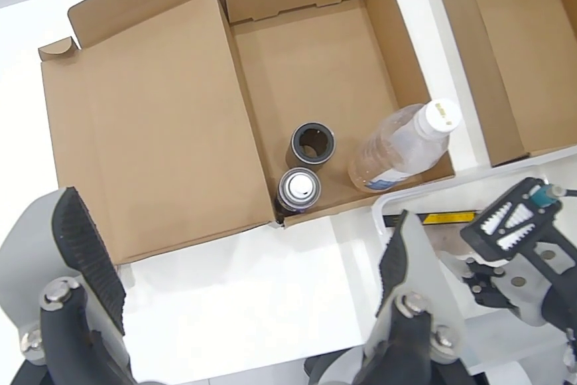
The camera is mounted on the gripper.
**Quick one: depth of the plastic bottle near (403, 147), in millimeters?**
Somewhere near 287 mm.

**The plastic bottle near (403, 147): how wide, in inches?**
About 2.5 in.

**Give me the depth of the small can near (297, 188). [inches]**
It's about 12.8 in away.

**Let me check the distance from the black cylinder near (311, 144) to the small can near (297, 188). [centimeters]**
About 9.7 cm apart.

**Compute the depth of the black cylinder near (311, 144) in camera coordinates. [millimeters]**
I'd estimate 397 mm.

